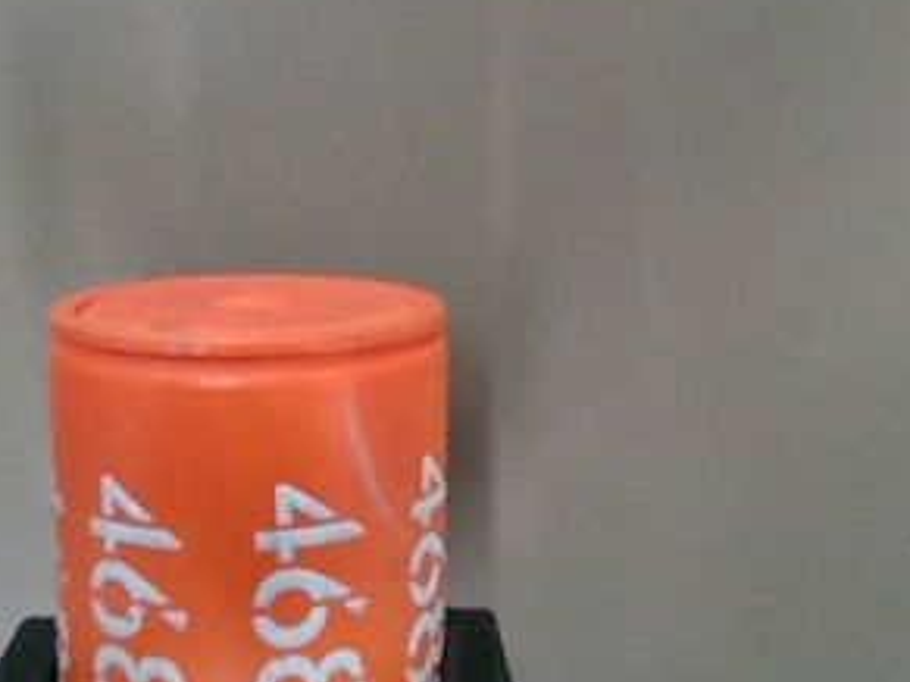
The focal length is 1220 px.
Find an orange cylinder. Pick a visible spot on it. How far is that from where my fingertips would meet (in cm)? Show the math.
Where the fingertips would meet: at (259, 678), depth ≈ 16.4 cm
Orange cylinder: at (251, 480), depth ≈ 11.9 cm
Forward = object depth − fingertip depth = 11.9 − 16.4 = -4.5 cm
Right of the fingertips ≈ 0.2 cm
Down from the fingertips ≈ -3.7 cm
Total distance = √(forward² + right² + down²) = √((-4.5)² + 0.2² + (-3.7)²) = 5.8 cm
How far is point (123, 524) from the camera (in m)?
0.123
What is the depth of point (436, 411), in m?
0.134
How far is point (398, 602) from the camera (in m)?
0.126
